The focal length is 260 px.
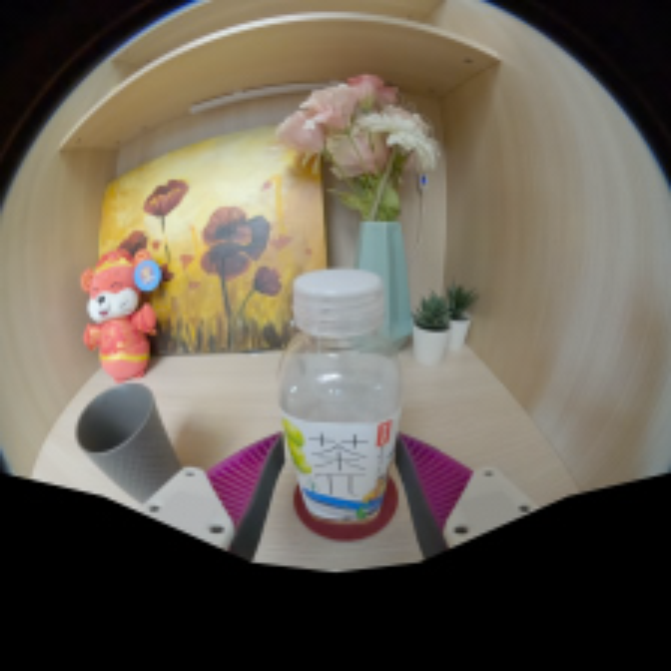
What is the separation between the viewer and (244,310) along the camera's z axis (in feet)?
1.328

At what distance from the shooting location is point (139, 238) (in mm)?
363

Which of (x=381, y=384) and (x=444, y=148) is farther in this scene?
(x=444, y=148)

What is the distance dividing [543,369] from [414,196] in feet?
1.259

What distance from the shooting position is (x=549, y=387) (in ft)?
0.718

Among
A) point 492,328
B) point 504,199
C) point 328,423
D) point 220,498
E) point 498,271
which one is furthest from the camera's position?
point 492,328

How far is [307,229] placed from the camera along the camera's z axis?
38.3 centimetres

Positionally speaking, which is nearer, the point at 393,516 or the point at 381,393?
the point at 381,393

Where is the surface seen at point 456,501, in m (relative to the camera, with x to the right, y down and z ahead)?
(0.046, 0.064, 0.077)

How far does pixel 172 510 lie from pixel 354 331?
101mm

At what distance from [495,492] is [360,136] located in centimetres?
36.2

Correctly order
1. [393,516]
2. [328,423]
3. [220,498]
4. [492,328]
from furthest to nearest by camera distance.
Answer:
1. [492,328]
2. [393,516]
3. [328,423]
4. [220,498]

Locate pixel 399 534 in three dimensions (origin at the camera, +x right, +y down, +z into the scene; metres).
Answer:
(0.051, 0.159, 0.157)

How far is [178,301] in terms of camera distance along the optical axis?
0.395 m

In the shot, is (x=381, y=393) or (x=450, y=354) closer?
(x=381, y=393)

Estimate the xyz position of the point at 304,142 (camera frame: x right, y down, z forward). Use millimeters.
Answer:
(-42, -251, 272)

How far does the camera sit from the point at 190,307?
398 mm

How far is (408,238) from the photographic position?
473 mm

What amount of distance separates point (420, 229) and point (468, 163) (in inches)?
6.80

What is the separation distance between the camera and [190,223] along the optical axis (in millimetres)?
366

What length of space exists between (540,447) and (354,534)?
0.225 meters

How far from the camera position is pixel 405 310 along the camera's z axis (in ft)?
1.225

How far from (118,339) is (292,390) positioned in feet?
1.289
